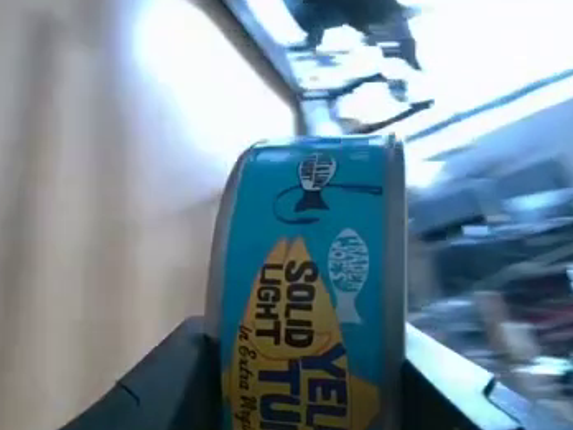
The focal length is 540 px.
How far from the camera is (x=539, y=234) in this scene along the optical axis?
3471 millimetres

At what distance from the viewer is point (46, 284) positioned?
0.230 metres

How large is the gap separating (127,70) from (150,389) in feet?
1.064

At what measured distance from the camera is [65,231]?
25.2cm

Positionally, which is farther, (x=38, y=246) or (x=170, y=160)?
(x=170, y=160)

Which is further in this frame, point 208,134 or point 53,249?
point 208,134

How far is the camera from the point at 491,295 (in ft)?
11.173

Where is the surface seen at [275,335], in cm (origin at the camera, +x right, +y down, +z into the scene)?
(-0.2, 2.0, 8.9)

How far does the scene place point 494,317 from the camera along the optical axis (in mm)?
3347

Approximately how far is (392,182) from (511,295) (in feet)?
11.756

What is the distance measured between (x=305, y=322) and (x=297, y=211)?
0.020 metres

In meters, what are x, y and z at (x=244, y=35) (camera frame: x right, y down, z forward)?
(-0.048, -0.199, 0.604)

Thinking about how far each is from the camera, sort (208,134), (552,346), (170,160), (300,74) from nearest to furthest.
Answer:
(170,160)
(208,134)
(300,74)
(552,346)

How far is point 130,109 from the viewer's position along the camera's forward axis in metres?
0.344

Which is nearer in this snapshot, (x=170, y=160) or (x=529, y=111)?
(x=170, y=160)

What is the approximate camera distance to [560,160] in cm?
358.1

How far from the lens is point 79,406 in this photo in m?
0.222

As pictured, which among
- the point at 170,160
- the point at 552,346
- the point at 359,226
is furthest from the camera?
the point at 552,346

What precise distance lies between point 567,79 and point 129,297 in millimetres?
3803

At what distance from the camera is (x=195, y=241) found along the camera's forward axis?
14.05 inches

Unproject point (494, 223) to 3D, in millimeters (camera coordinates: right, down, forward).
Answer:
(1340, 59, 3565)

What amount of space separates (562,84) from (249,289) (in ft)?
12.837

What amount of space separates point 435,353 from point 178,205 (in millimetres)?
285
